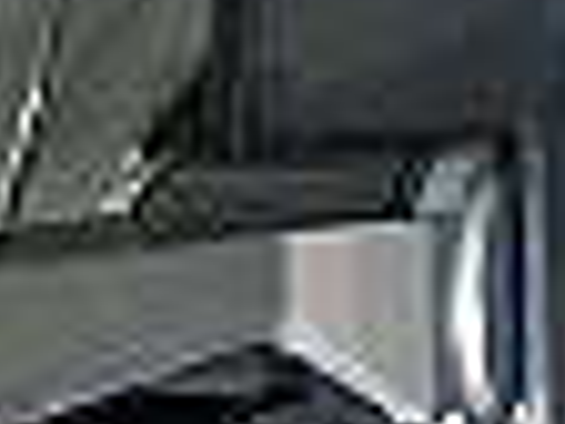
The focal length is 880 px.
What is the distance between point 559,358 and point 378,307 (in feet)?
0.409

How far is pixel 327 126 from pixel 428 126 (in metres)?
0.058

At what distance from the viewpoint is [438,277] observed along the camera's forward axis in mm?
329

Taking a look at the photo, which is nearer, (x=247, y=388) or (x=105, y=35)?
(x=247, y=388)

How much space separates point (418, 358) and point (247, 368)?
0.066m

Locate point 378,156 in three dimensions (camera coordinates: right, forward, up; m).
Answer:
(0.040, 0.369, 0.023)

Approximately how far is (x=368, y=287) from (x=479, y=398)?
0.081 metres

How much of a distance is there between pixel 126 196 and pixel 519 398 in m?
0.194

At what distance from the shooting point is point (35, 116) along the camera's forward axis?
0.556 m

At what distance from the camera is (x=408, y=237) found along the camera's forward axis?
314mm

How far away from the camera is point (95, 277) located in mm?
213

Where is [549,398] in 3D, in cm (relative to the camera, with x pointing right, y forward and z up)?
(11.5, 37.1, -8.1)

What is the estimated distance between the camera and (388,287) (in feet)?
1.000

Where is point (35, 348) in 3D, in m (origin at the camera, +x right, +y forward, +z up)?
(-0.050, 0.202, -0.028)

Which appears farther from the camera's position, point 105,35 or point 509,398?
point 105,35

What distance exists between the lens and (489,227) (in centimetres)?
34.1

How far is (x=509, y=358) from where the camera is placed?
360 mm

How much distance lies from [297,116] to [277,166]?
111mm

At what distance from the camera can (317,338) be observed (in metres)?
0.278

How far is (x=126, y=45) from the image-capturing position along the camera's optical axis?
0.526 meters
